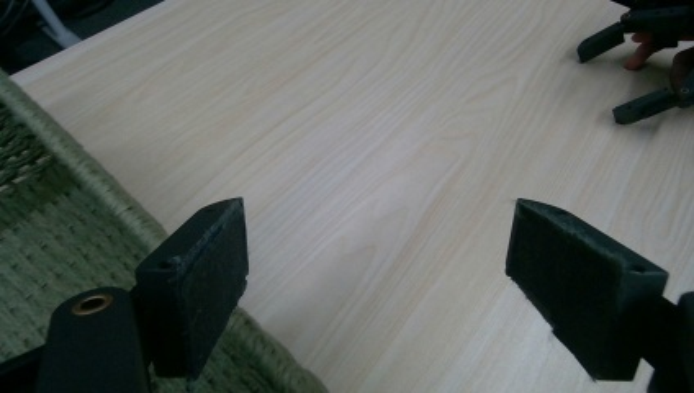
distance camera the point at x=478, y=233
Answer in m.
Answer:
0.265 metres
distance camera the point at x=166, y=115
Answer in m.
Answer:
0.313 metres
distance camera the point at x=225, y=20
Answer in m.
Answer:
0.387 metres
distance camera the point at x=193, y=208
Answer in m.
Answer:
0.266 metres
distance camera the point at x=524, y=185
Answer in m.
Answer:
0.289 metres
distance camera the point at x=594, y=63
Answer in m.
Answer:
0.374 metres
